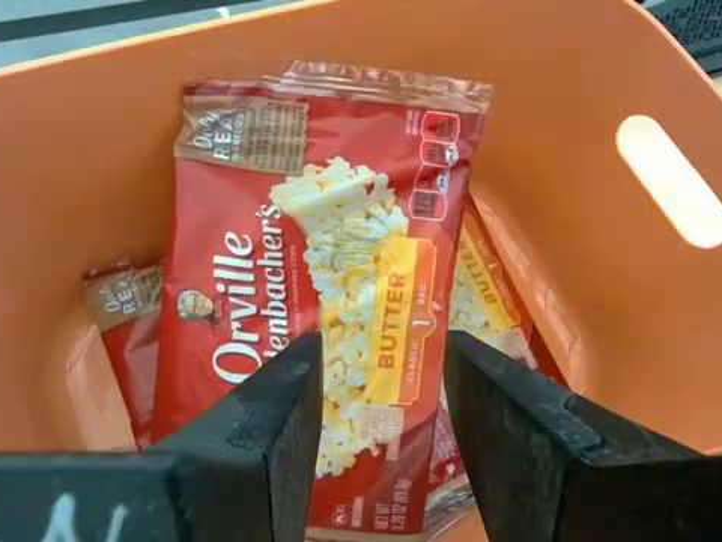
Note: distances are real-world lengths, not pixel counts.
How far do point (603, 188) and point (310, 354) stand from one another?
7.53 inches

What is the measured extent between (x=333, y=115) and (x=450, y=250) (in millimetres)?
65

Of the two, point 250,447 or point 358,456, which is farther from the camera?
point 358,456

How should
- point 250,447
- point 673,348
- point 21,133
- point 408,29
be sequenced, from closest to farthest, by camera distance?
point 250,447, point 21,133, point 408,29, point 673,348

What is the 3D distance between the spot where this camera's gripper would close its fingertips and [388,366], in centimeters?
7.0

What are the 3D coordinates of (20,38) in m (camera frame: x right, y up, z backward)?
(-0.908, 0.619, -1.255)

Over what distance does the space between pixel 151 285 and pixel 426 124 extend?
14.3cm

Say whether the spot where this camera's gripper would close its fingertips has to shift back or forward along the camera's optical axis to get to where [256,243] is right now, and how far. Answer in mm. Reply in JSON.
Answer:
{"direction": "forward", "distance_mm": 62}

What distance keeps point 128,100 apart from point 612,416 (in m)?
0.167

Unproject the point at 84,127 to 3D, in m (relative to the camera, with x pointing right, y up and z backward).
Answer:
(-0.095, 0.050, -0.164)

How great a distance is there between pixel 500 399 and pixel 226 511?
0.161 feet

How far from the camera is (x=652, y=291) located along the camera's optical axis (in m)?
0.222

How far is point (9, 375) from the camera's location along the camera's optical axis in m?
0.196

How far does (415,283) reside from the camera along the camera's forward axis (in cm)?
17.9

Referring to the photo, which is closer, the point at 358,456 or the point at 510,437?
the point at 510,437

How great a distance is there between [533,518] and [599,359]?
200mm

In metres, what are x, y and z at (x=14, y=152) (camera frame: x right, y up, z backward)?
(-0.118, 0.040, -0.160)

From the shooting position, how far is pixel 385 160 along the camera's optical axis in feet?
0.581

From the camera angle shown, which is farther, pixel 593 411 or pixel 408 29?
pixel 408 29

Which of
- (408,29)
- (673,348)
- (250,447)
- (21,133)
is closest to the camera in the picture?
(250,447)

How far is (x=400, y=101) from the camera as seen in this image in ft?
0.586

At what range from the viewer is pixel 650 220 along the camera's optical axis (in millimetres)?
216

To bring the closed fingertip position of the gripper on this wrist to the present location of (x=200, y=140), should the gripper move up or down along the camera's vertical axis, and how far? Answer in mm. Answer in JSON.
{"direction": "up", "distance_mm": 66}

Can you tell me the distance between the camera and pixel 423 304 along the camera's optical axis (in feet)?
0.587

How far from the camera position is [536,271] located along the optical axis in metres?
0.264

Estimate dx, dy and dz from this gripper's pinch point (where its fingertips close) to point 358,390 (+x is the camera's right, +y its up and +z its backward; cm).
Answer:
(-0.7, -2.3, -6.7)

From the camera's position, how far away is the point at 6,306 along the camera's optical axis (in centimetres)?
19.3
